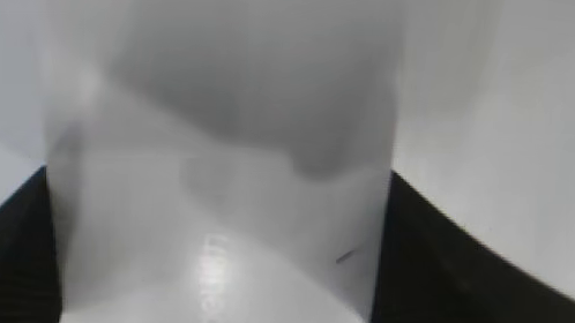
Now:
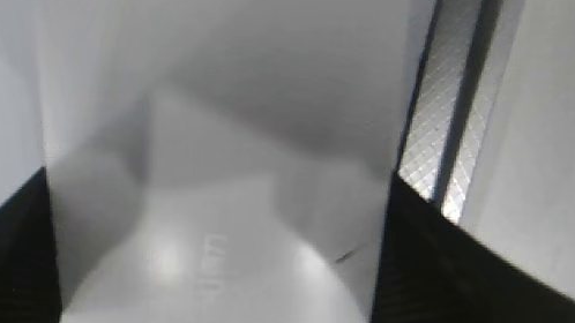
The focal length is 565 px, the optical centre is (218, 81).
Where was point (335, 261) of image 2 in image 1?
moved
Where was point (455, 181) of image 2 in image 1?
hidden
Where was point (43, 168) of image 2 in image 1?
on the gripper
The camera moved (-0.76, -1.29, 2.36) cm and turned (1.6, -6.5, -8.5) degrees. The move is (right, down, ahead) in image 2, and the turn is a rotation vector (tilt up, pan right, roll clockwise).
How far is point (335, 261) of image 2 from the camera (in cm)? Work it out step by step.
Same point in image 1: it moved, so can't triangulate
Depth ≈ 11.1 cm
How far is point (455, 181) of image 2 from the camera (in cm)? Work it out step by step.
Same point in image 1: hidden, so can't triangulate
Depth ≈ 15.6 cm
